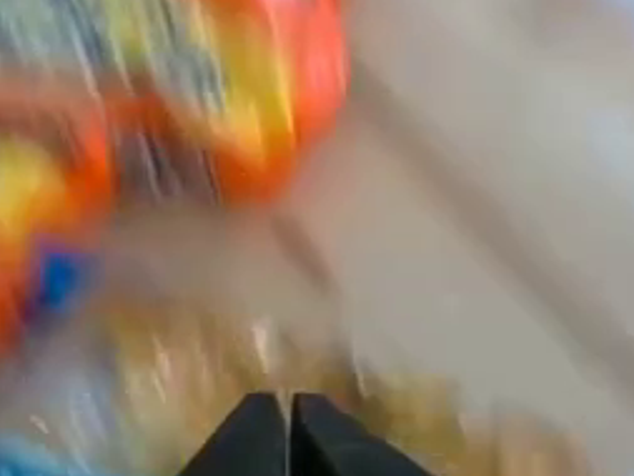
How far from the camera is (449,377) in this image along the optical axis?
159 millimetres

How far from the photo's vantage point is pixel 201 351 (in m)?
0.159

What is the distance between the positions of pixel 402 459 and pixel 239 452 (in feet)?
0.055

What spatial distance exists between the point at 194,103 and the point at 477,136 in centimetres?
7.3

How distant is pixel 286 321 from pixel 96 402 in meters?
0.041

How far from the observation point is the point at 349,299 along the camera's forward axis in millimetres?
171

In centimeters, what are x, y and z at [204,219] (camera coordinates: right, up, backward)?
(-2.6, 0.4, -18.5)

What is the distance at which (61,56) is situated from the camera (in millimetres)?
177

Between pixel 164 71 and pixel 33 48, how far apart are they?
2.9 centimetres

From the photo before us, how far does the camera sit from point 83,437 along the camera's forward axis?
0.144m

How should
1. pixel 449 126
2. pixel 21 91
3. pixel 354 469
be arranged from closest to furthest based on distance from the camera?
pixel 354 469 < pixel 21 91 < pixel 449 126

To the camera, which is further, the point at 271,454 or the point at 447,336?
the point at 447,336

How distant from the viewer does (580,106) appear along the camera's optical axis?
22.2 cm

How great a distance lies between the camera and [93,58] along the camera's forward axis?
0.584ft

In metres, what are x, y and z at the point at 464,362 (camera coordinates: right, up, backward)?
(0.028, -0.024, -0.162)

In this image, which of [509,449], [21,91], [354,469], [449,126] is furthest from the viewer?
[449,126]

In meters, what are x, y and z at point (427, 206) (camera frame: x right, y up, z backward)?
(0.024, 0.007, -0.192)

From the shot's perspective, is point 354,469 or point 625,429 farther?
point 625,429

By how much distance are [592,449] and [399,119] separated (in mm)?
98

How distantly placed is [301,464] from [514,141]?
139mm

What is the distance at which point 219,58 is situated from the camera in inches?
7.31

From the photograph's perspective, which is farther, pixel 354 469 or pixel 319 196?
pixel 319 196

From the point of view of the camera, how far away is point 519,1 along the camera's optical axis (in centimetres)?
25.6
